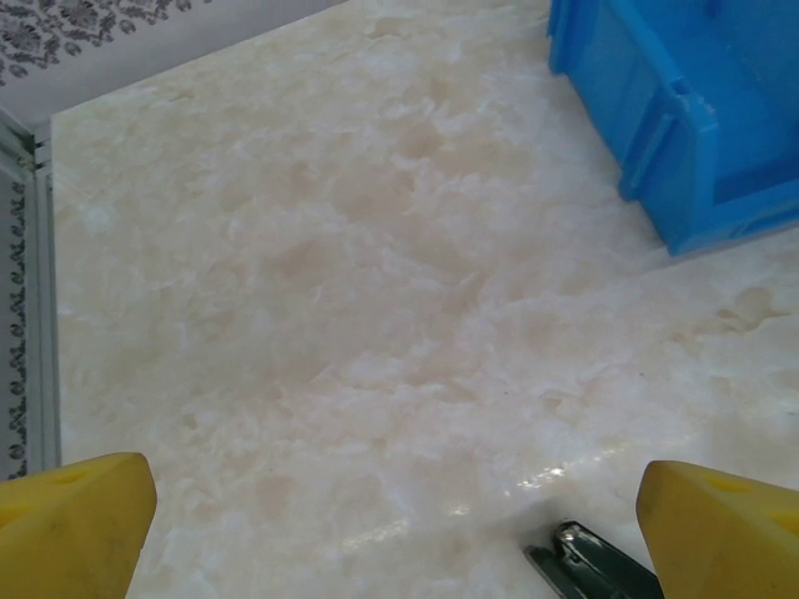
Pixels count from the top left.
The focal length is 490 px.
### What is the full left/right, up/down, forward/back move of the jaws toward the bright blue rectangular plastic bin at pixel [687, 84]?
right 16.2 cm, up 6.3 cm, forward 22.8 cm

